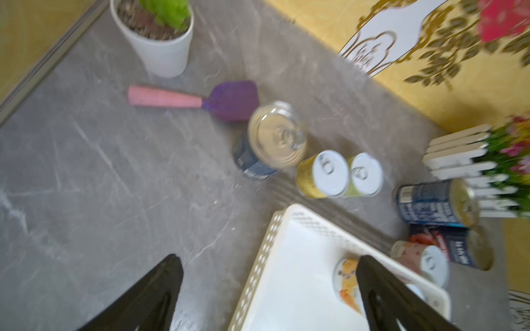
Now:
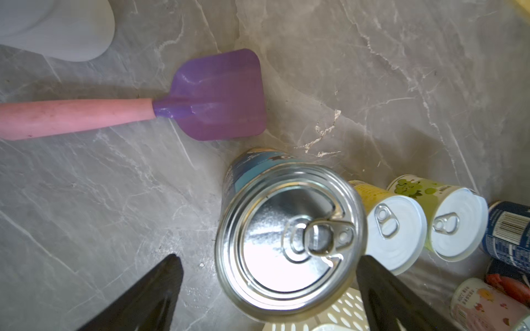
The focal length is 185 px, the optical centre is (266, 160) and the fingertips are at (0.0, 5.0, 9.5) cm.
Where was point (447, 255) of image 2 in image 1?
[365, 192]
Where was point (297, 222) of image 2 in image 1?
[279, 131]
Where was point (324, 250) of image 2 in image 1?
[292, 144]
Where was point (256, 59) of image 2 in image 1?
[255, 85]
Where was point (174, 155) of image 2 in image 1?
[206, 130]
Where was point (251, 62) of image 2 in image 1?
[252, 86]
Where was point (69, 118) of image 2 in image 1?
[163, 97]
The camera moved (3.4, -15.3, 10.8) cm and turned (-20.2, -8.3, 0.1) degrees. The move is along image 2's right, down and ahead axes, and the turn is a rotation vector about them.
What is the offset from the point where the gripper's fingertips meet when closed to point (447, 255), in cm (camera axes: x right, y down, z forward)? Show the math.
Same point in image 1: (365, 192)
Lens distortion: small
Corrected for the turn = (365, 192) rotated by (20.2, 8.3, -0.1) degrees = (403, 126)
Shift in y = 126 - 255 = -129 px
Pixels from centre = 126 - 160 = -34 px
Depth = (focal length · move down - pixels from centre · move ahead) / shift = (185 · (-15.3) - (-34) · 10.8) / (-129) = (-2830.5 - (-367.2)) / (-129) = -2463.3 / (-129) = 19.1 cm
Right of the camera ≈ 18.8 cm
Down from the camera ≈ 9.2 cm
Offset = (right, down, depth) - fingertips = (18.8, 9.2, 19.1) - (0.0, 5.0, 9.5) = (18.8, 4.2, 9.6) cm
If I closed now, would that point be between the fingertips? no
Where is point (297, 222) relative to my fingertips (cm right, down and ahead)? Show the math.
Same point in image 1: (279, 131)
Lens distortion: small
Corrected for the turn = (279, 131) rotated by (20.2, 8.3, -0.1) degrees = (310, 55)
Shift in y = 55 - 222 = -167 px
Pixels from centre = 55 - 160 = -105 px
Depth = (focal length · move down - pixels from centre · move ahead) / shift = (185 · (-15.3) - (-105) · 10.8) / (-167) = (-2830.5 - (-1134)) / (-167) = -1696.5 / (-167) = 10.2 cm
Right of the camera ≈ 1.7 cm
Down from the camera ≈ 3.2 cm
Offset = (right, down, depth) - fingertips = (1.7, 3.2, 10.2) - (0.0, 5.0, 9.5) = (1.7, -1.8, 0.7) cm
If I closed now, would that point be between the fingertips? maybe
